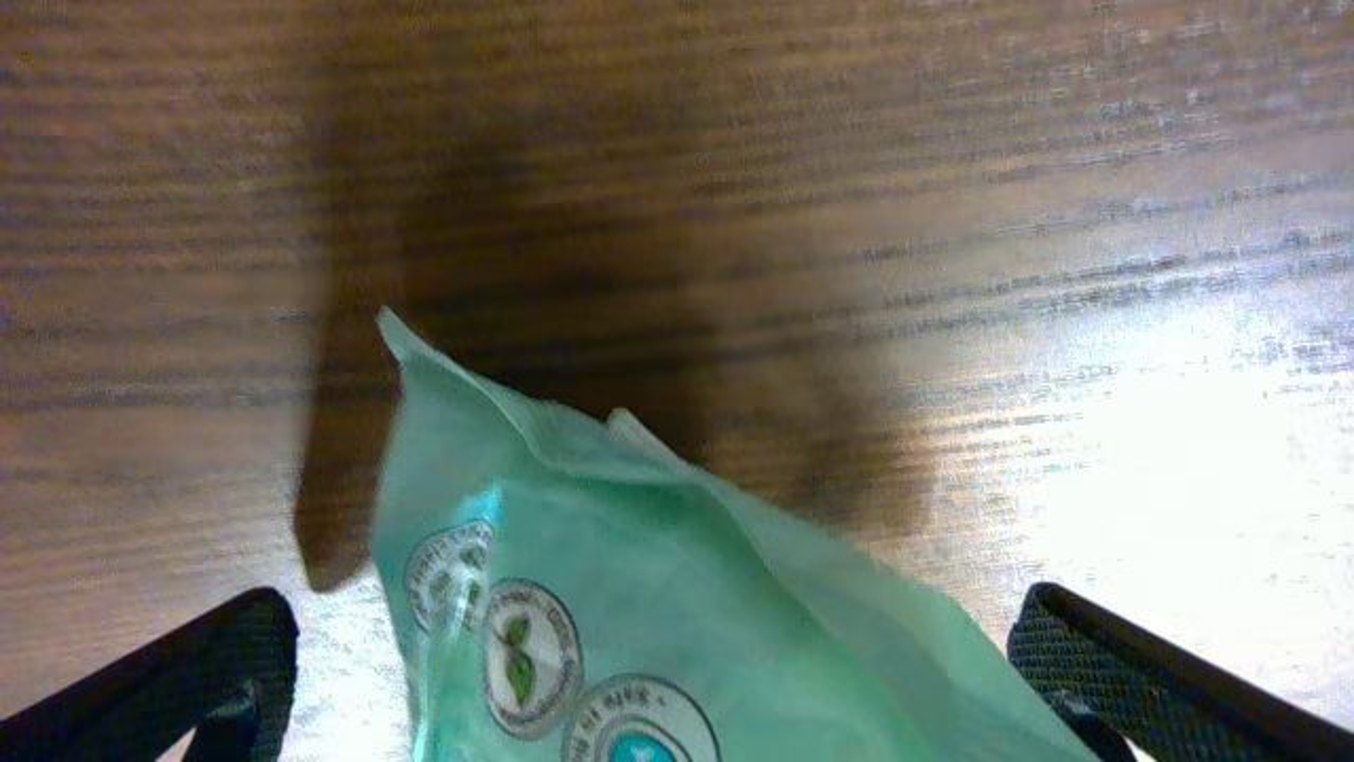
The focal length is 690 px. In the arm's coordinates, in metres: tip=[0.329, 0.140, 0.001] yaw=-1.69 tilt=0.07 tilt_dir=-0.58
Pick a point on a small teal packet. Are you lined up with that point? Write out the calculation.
Small teal packet: at (642, 623)
Where the gripper would land: (669, 568)
Error right in the image ≈ -0.003 m
Error up in the image ≈ 0.019 m (measured parallel to the ground, though from here the point appears below the landing spot)
Image right, in the arm's axes = (cos(yaw), sin(yaw)) = (cos(-1.69), sin(-1.69)) = (-0.119, -0.993)
Image up, in the arm's axes = (-sin(yaw), cos(yaw)) = (0.993, -0.119)
Move = error right × image right + error up × image up = -0.003 × (-0.119, -0.993) + 0.019 × (0.993, -0.119) = (0.019, 0.001) m
New position = tip + move = (0.329, 0.140) + (0.019, 0.001) = (0.348, 0.141) m
Distance to move = √(0.019² + 0.001²) = 0.019 m
Lined up (within 0.02 m)? 0.019 < 0.02, so yes
